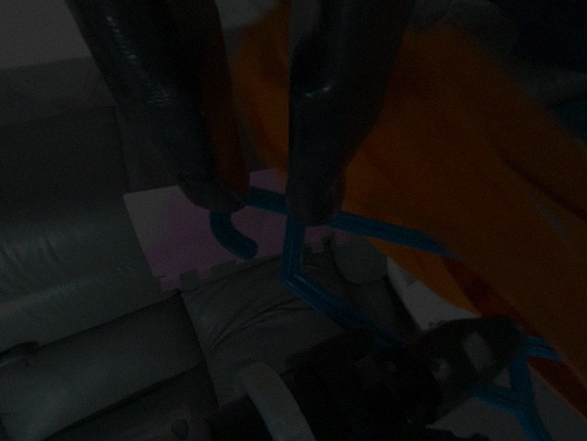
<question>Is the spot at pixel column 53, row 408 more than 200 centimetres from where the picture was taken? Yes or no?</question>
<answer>no</answer>
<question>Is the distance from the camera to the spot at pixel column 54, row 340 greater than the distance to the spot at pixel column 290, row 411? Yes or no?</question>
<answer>yes</answer>
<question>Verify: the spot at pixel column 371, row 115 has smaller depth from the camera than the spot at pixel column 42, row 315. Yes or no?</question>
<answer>yes</answer>
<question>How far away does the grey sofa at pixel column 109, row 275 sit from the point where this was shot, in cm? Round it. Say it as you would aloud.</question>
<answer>eighty-three centimetres</answer>
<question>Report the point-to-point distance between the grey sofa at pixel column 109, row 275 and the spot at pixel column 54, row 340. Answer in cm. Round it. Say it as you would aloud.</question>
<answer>twenty-eight centimetres</answer>
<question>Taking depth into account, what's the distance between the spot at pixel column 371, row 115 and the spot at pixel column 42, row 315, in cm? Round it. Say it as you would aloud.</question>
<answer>ninety-nine centimetres</answer>
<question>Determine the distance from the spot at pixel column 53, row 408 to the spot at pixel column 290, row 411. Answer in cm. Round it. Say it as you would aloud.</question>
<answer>one hundred three centimetres</answer>
